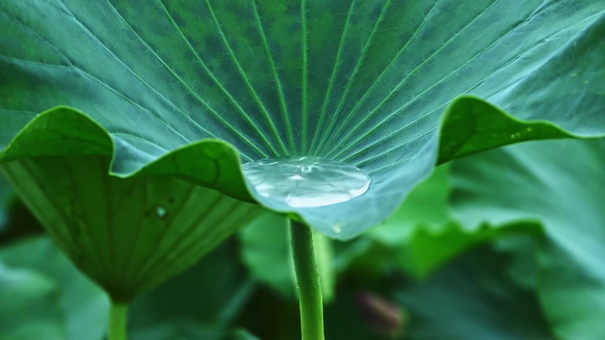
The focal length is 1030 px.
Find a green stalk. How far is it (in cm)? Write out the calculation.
Pixel: (306, 282)
Edge pixels: (299, 223), (315, 339)
Apparent size = √((315 - 299)² + (339 - 223)²) = 117 px
Physical size ≈ 5.5 cm
Depth = focal length · physical size / apparent size = 1030 · 5.5 / 117 = 48.4 cm
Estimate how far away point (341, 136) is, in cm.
53.6
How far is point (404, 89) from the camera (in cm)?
54.3
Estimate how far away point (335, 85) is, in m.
0.562
